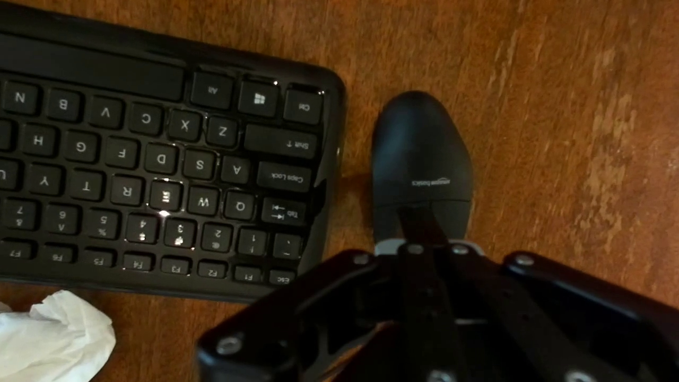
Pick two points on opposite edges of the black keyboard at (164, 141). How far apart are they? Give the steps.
Real size ~ 13.4 cm
Edges: (151, 292), (174, 38)
Size in pixels = sqrt((174 - 151)**2 + (292 - 38)**2) = 255 px
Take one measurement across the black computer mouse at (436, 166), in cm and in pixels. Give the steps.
Real size ~ 5.8 cm
Edges: (372, 168), (472, 165)
Size in pixels = sqrt((472 - 372)**2 + (168 - 165)**2) = 100 px
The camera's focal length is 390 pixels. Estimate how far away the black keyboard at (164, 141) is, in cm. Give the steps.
Distance from the camera = focal length * real size / size in pixels = 390 * 13.4 / 255 = 20.5 cm
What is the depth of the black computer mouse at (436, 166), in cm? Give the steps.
Distance from the camera = focal length * real size / size in pixels = 390 * 5.8 / 100 = 22.6 cm
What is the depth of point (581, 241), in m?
0.270
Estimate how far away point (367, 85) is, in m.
0.230
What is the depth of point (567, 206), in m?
0.263
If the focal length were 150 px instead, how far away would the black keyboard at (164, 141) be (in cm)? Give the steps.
Distance from the camera = focal length * real size / size in pixels = 150 * 13.4 / 255 = 7.9 cm
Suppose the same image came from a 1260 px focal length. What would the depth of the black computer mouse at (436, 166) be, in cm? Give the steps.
Distance from the camera = focal length * real size / size in pixels = 1260 * 5.8 / 100 = 73.1 cm
